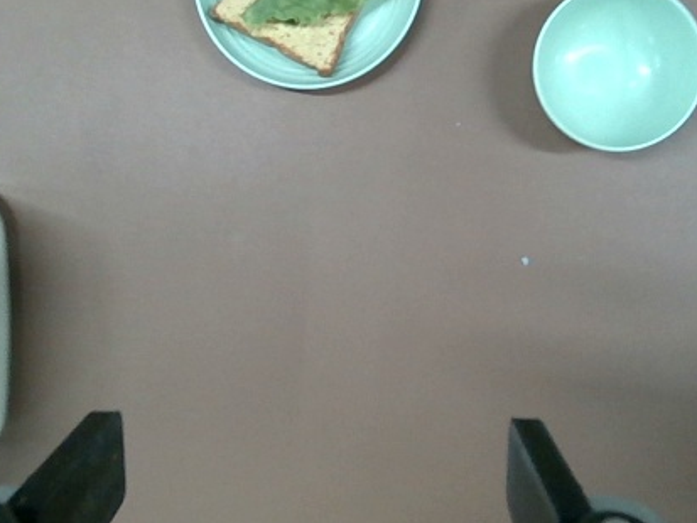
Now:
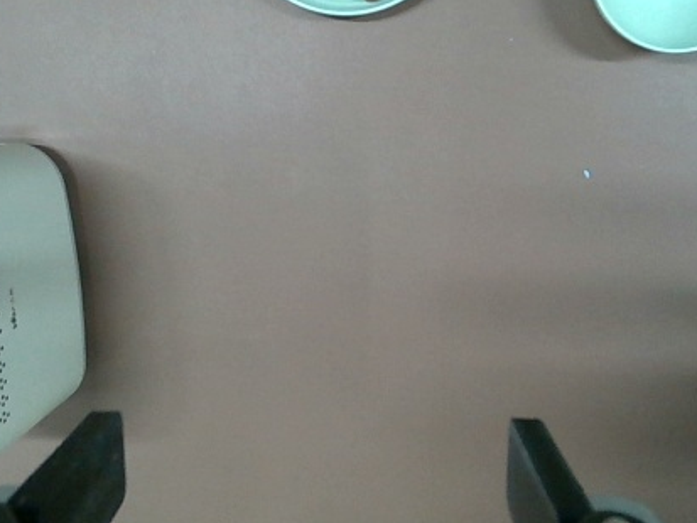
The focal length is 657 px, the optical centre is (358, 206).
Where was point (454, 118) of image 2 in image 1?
[398, 196]
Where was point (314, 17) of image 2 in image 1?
[268, 87]
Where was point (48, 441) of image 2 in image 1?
out of view
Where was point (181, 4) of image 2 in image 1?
[140, 63]
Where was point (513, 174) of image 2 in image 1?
[453, 255]
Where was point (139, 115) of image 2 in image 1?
[87, 168]
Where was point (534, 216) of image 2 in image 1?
[470, 299]
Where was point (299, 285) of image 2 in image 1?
[232, 351]
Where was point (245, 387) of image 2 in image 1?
[168, 452]
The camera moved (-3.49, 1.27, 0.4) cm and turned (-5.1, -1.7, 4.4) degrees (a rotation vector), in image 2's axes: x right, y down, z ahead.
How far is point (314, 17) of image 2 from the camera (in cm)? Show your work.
Match in image 1: (268, 87)
Lens distortion: small
Without the rotation = (268, 87) rotated by (5.1, 1.7, -4.4) degrees = (275, 33)
Parallax in x = 275 − 314 = -39 px
Pixels from centre = 275 − 358 = -83 px
Depth = (focal length × move right − pixels from centre × move ahead) ÷ parallax = (657 × (-3.49) − (-83) × 0.4) ÷ (-39) = (-2292.93 − (-33.2)) ÷ (-39) = -2259.73 ÷ (-39) = 57.9 cm
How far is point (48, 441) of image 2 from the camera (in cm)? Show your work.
Match in image 1: out of view, so can't triangulate
Estimated depth ≈ 64.7 cm
